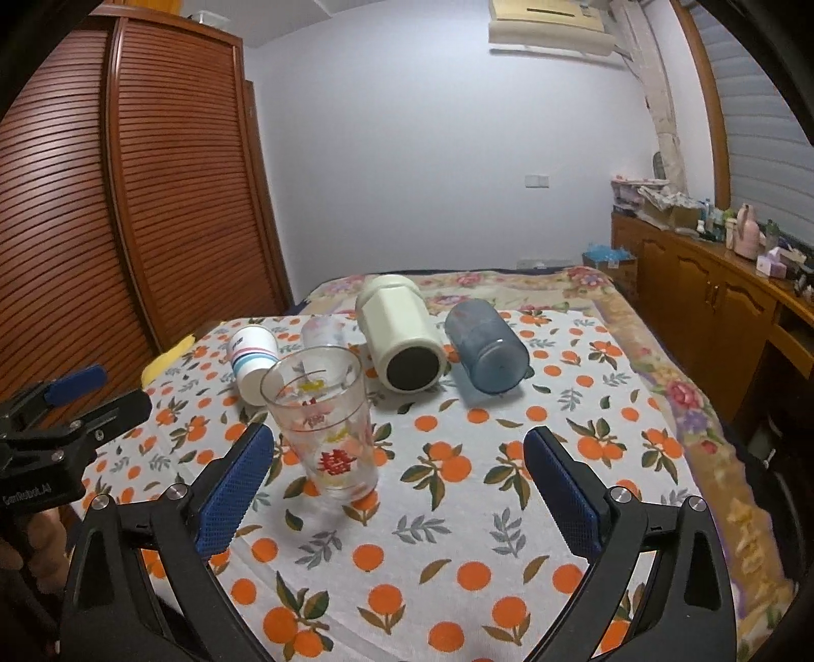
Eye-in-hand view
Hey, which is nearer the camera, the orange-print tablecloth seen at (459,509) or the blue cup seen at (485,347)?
The orange-print tablecloth, by the look of it.
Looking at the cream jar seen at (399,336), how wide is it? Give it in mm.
70 mm wide.
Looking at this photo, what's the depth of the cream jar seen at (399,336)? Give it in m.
Looks like 0.294 m.
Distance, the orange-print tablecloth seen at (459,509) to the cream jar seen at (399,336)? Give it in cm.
That's roughly 16.2 cm.
